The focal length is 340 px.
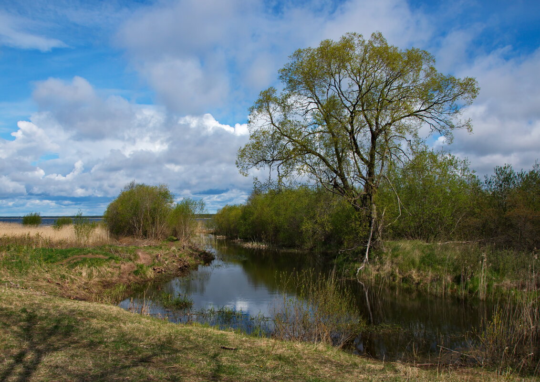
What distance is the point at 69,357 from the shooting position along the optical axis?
521cm

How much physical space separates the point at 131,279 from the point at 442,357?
14469 millimetres

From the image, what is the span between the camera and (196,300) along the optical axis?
1430 centimetres

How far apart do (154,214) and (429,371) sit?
102 ft

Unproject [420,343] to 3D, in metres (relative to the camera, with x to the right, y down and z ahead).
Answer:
(4.20, 4.24, 9.47)

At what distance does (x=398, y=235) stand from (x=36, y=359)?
20886 millimetres

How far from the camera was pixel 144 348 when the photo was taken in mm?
6020

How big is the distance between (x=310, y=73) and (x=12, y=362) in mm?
17148

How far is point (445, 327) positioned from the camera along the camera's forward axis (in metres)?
10.8

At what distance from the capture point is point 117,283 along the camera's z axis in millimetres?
15844

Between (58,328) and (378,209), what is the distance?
1636cm

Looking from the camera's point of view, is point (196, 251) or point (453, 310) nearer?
point (453, 310)

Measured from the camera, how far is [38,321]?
6.95m

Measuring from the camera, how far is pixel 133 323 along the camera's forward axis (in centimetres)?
757

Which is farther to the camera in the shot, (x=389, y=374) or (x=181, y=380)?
(x=389, y=374)

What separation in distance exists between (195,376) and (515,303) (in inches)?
512

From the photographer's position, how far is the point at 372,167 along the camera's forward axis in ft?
61.0

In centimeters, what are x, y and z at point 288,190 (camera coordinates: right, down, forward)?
(104, -4, 1877)

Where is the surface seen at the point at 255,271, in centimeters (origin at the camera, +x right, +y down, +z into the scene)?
(-94, 536, 2266)

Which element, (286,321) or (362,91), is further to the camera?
(362,91)

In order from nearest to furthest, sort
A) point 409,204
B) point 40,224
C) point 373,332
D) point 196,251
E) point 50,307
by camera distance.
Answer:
point 50,307 → point 373,332 → point 409,204 → point 196,251 → point 40,224

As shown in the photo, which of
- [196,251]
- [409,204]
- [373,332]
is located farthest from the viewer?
[196,251]

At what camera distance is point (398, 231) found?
859 inches
